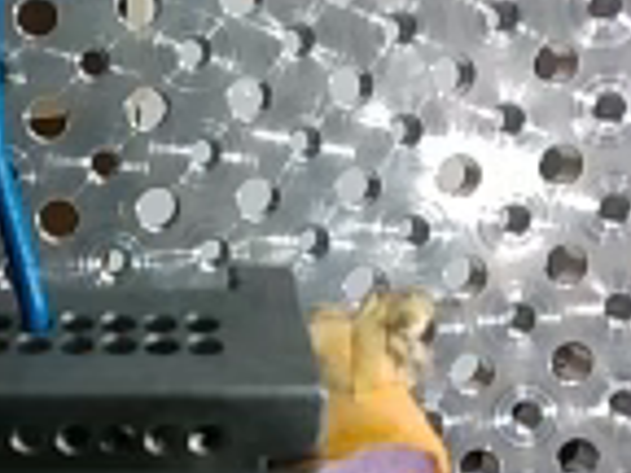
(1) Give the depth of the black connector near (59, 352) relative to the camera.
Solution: 11.0 cm
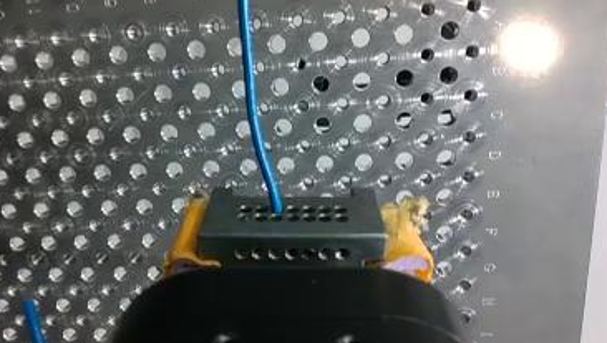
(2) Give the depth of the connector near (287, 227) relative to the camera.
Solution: 11.3 cm
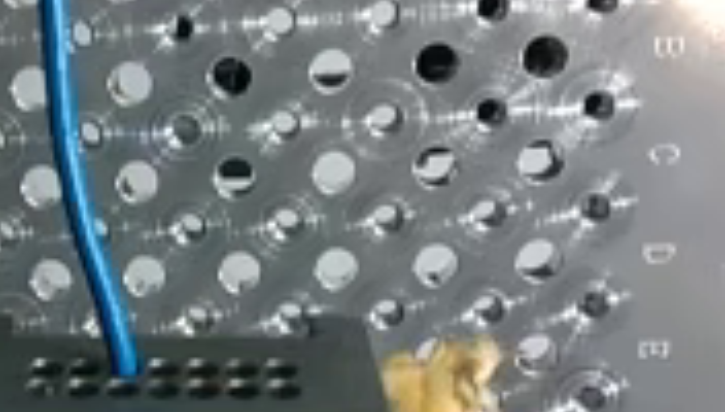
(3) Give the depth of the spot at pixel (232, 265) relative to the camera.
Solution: 25.7 cm
